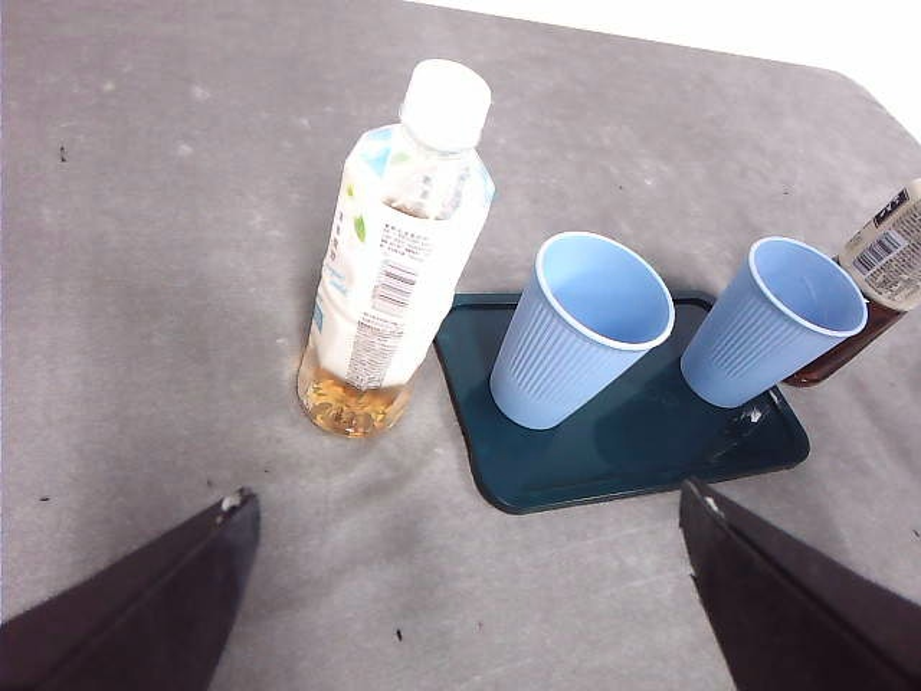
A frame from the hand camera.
Select the object farther from the gripper's fingertips: the dark tea bottle or the blue cup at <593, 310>.
A) the blue cup B) the dark tea bottle
Answer: B)
In this wrist photo, which way must the tray at <643, 435> be shifted sideways to sit at the horizontal centre?
A) right B) left
Answer: B)
To be placed on the blue cup, does the tray at <643, 435> have to go down or up in the frame?
A) up B) down
Answer: A)
Moving 14cm along the pointing direction, do the gripper's fingertips undershoot the tray at <643, 435>?
A) Yes B) No
Answer: A)
